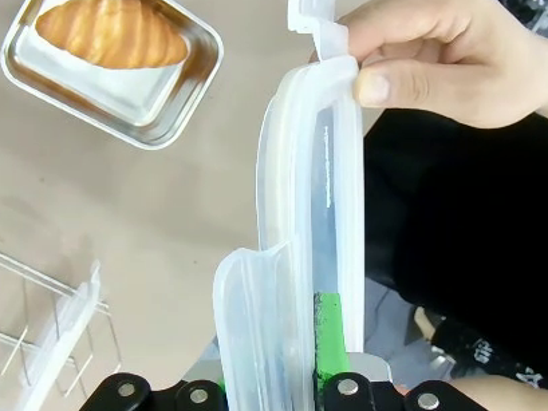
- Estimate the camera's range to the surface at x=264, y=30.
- 50.4 centimeters
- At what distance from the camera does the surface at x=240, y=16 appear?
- 48.6 centimeters
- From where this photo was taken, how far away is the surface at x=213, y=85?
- 50.2 centimeters
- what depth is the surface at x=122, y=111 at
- 46.4 centimeters
